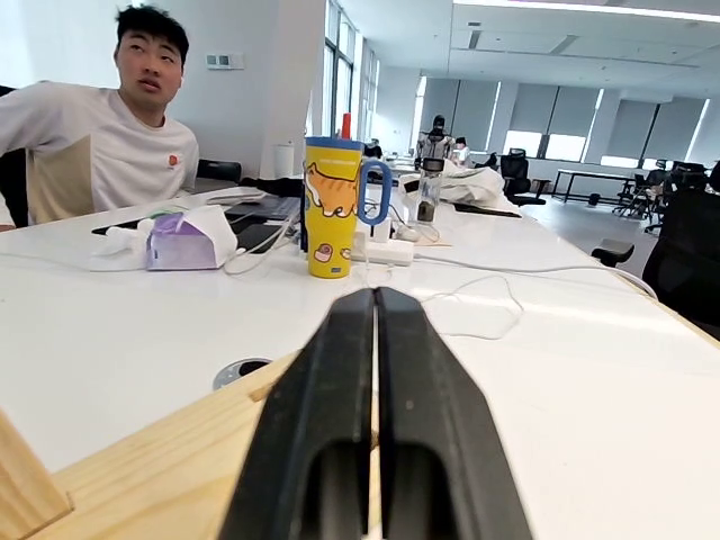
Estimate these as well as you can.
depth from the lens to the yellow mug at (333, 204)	20 inches
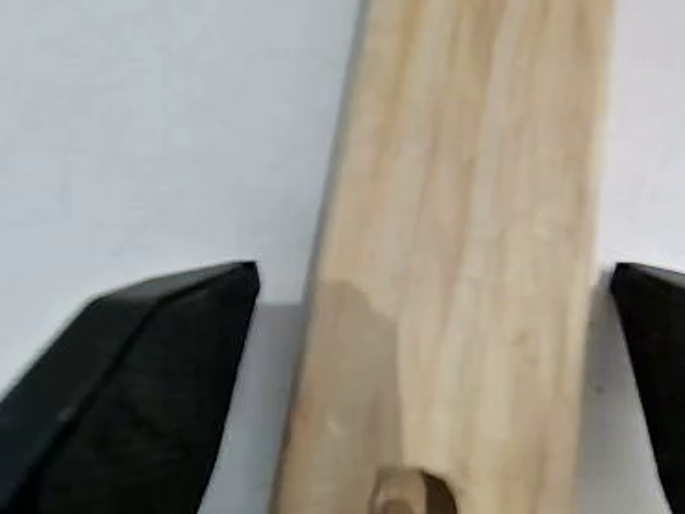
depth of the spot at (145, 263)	4 inches
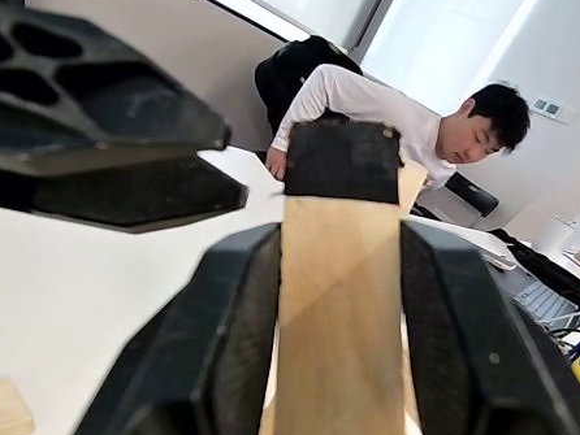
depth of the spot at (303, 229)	4 inches
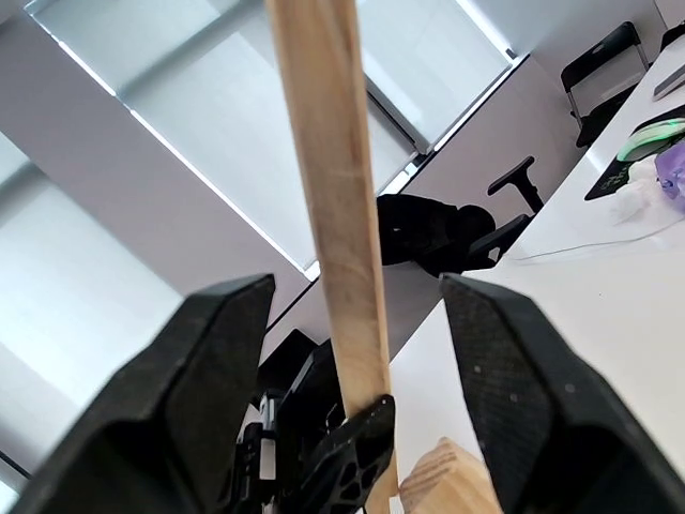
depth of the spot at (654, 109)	30 inches
